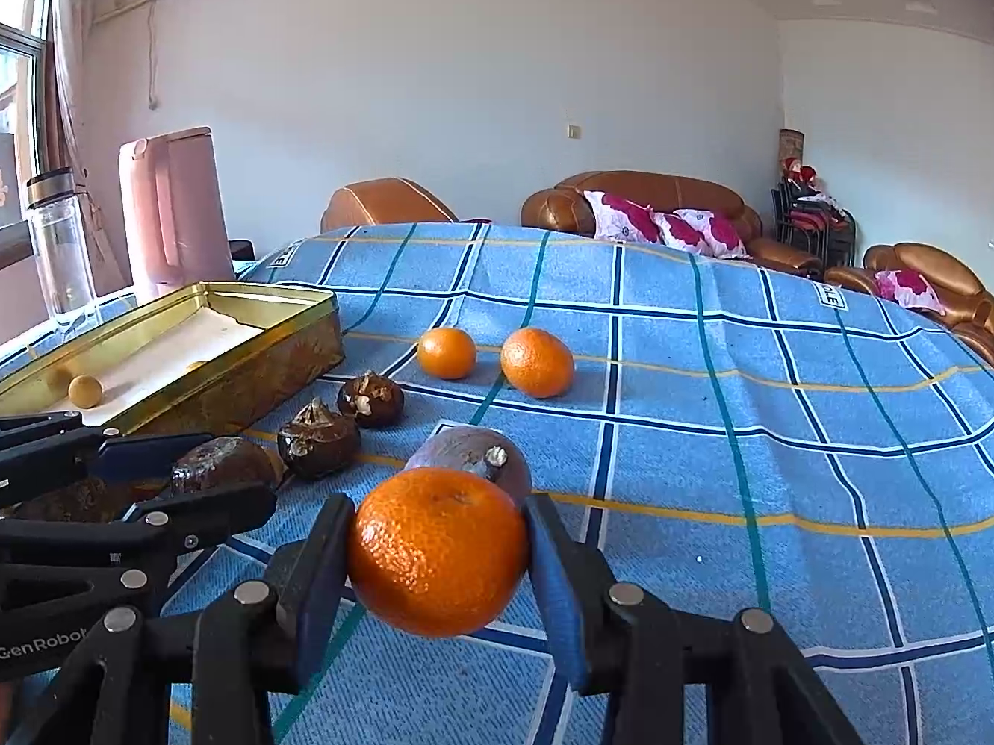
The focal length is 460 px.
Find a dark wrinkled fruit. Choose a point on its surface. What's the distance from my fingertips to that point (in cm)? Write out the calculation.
Where the fingertips would meet: at (438, 512), depth ~ 12.9 cm
Dark wrinkled fruit: at (373, 399), depth ~ 26.0 cm
Forward = object depth - fingertip depth = 26.0 - 12.9 = 13.1 cm
Right of the fingertips ~ -3.6 cm
Down from the fingertips ~ -2.9 cm
Straight-line distance = sqrt(forward**2 + right**2 + down**2) = sqrt(13.1**2 + (-3.6)**2 + (-2.9)**2) = 13.9 cm
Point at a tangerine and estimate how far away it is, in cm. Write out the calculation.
Location: (443, 348)
Edges: (417, 353), (476, 353)
Apparent size = 476 - 417 = 59 px
Physical size ~ 4.0 cm
Distance = focal length * physical size / apparent size = 460 * 4.0 / 59 = 31.2 cm
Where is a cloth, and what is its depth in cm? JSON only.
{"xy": [726, 406], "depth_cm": 25.7}
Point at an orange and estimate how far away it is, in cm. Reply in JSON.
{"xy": [439, 541], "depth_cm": 9.4}
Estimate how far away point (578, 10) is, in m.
2.13
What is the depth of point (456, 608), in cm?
9.0
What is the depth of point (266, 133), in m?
2.09
